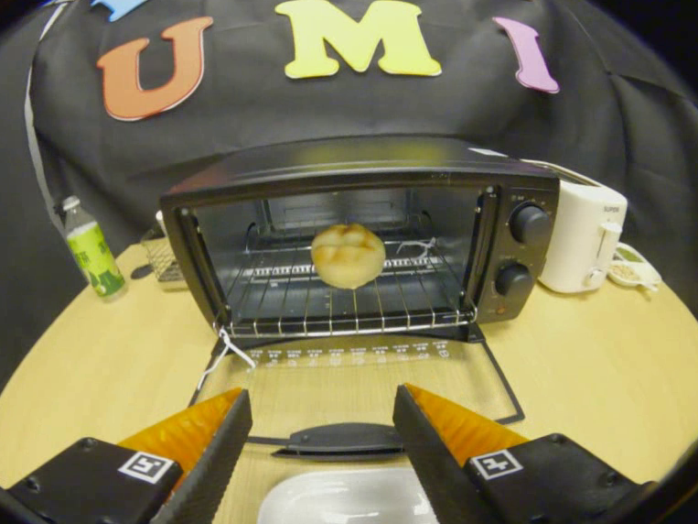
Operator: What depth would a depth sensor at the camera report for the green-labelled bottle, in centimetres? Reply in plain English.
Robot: The green-labelled bottle sits about 35.6 cm away.
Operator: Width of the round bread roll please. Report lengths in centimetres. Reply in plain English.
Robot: Around 6.5 cm across.
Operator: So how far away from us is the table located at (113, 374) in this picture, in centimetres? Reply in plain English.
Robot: Around 27.3 cm.
